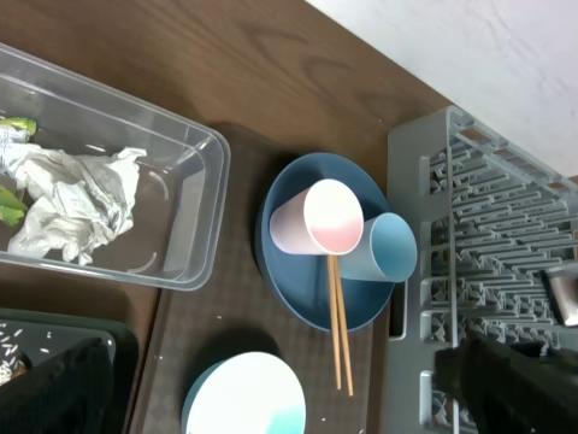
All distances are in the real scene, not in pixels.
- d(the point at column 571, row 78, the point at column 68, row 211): 29.8 inches.
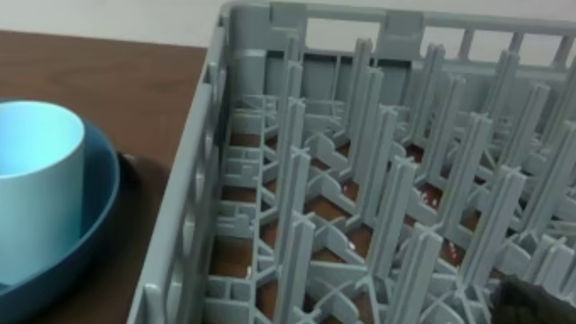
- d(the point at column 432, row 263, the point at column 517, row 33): 10.2 inches.
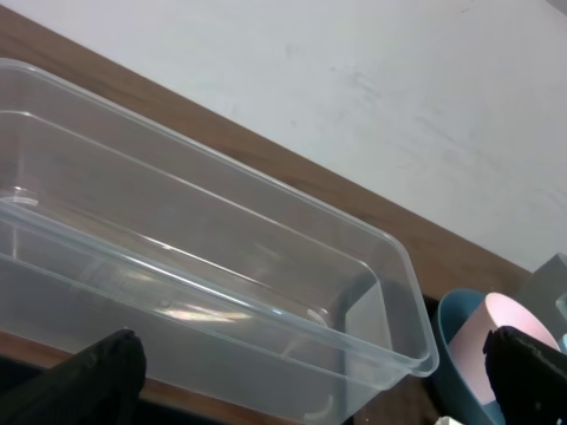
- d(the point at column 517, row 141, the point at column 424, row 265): 10.0 inches.
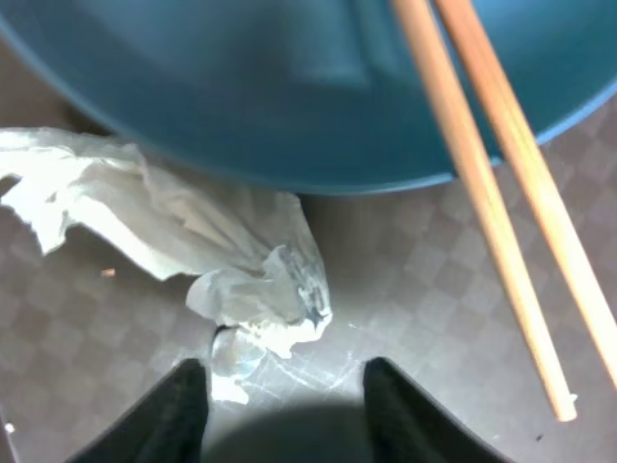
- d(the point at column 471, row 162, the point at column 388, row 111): 2.1 inches.
